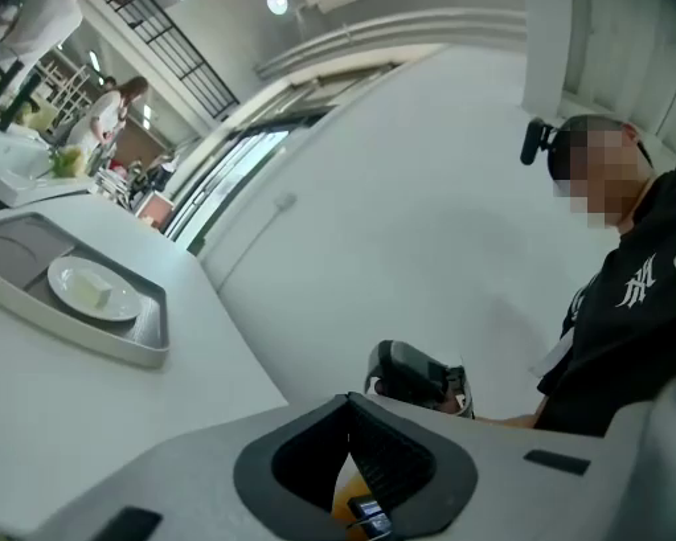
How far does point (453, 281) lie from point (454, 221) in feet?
0.705

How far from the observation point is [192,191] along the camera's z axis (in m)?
2.766

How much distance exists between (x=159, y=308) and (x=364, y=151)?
3.401ft

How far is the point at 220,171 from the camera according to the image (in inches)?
100.48

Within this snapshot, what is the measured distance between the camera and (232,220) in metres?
1.092

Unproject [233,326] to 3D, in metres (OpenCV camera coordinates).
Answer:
(-0.309, 0.158, 0.531)

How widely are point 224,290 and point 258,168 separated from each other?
169.1cm

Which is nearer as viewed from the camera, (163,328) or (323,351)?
(163,328)

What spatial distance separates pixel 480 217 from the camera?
1.882ft

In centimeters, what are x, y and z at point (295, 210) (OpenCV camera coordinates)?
(-19.4, -27.8, 90.8)

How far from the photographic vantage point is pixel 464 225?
584mm

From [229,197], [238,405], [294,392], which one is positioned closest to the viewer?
[238,405]

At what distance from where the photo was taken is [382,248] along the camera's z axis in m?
0.659

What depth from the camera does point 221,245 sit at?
1.024m

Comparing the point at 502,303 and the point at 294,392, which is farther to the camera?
the point at 294,392

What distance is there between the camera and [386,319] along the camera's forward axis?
1.794 ft

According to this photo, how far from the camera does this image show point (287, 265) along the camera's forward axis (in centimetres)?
77.6

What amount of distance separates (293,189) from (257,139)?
2.341 meters

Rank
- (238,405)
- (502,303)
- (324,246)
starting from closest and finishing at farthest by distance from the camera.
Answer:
(238,405) < (502,303) < (324,246)

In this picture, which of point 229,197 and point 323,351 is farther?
point 229,197

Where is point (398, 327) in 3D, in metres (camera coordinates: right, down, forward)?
(0.170, 0.156, 0.524)

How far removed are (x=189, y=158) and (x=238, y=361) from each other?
15.039 feet

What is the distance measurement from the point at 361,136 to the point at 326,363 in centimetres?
112.8
